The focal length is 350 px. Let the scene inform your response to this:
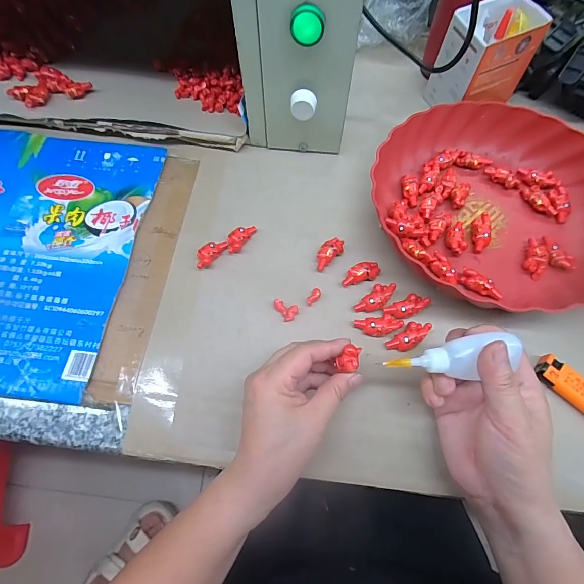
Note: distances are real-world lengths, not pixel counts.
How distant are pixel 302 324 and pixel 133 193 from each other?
238 millimetres

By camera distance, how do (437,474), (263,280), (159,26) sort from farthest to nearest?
1. (159,26)
2. (263,280)
3. (437,474)

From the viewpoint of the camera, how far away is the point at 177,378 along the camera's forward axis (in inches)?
12.31

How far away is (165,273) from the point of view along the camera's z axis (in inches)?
13.97

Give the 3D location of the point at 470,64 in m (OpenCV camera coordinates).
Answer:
(0.190, -0.243, 0.378)

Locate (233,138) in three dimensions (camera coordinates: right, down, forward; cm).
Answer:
(-6.7, -17.7, 40.9)

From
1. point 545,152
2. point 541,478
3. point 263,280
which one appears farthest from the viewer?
point 545,152

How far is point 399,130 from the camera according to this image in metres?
0.376

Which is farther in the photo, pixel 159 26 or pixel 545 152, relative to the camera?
pixel 159 26

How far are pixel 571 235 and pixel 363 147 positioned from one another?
23.8cm

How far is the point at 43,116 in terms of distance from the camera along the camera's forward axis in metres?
0.418

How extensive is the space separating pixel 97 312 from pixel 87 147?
0.712ft

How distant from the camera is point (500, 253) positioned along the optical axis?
0.362 meters

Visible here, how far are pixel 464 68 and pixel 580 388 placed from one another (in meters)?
0.340

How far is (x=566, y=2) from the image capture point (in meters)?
0.407

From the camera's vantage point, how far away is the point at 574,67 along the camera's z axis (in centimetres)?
41.2

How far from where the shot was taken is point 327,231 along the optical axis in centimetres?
37.8

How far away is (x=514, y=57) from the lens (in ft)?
1.248

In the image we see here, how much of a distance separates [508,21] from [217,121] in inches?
13.43

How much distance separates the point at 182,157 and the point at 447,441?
15.58 inches

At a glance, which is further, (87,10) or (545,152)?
(87,10)

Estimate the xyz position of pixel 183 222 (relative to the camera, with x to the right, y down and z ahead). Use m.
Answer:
(-0.117, -0.074, 0.380)

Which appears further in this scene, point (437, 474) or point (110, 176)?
point (110, 176)
